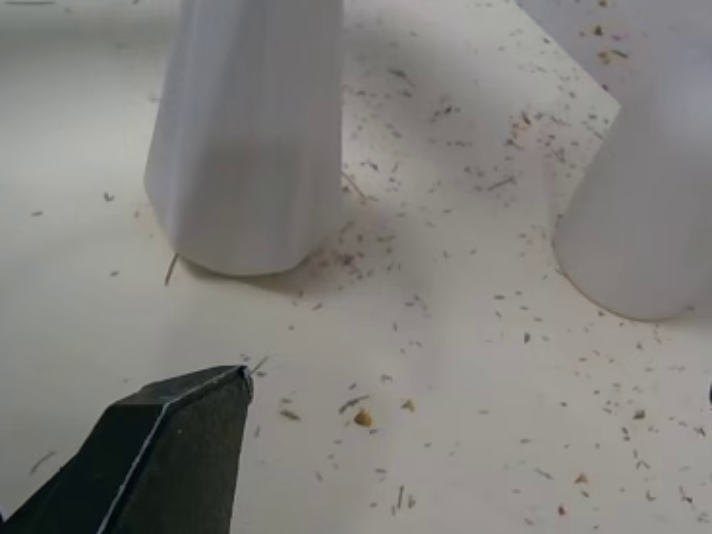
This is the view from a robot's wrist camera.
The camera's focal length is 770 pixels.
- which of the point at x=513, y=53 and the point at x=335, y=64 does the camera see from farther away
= point at x=513, y=53
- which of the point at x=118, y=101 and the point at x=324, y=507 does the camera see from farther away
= point at x=118, y=101
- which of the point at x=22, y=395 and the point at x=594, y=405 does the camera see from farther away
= point at x=594, y=405
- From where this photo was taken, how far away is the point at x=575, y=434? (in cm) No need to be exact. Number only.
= 30
